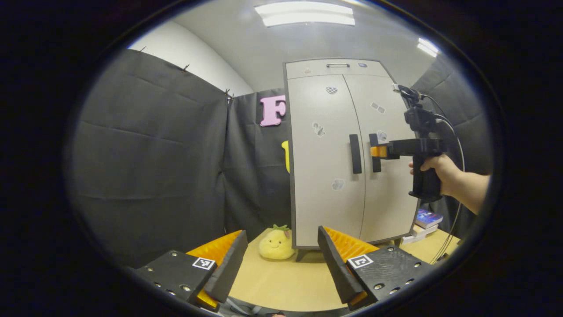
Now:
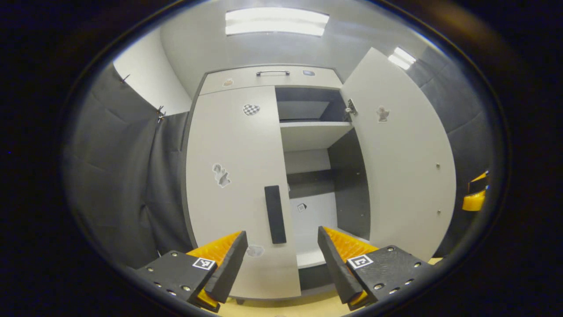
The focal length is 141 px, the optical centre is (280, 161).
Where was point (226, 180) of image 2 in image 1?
[323, 134]
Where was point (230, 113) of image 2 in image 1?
[318, 92]
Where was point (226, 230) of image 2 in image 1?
[321, 167]
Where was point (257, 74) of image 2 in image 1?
[327, 65]
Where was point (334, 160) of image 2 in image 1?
hidden
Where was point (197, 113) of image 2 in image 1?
[291, 91]
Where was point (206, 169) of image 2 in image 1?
[308, 127]
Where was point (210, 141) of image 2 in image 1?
[308, 110]
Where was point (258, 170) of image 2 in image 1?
[342, 128]
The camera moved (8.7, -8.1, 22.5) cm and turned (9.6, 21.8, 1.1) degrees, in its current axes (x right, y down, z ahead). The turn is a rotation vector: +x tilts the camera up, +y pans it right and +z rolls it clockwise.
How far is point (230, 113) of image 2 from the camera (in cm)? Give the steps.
In image 1: (318, 92)
Lens distortion: too large to triangulate
Estimated depth ≈ 37.6 cm
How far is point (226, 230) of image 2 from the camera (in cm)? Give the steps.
In image 1: (321, 167)
Lens distortion: too large to triangulate
Estimated depth ≈ 29.2 cm
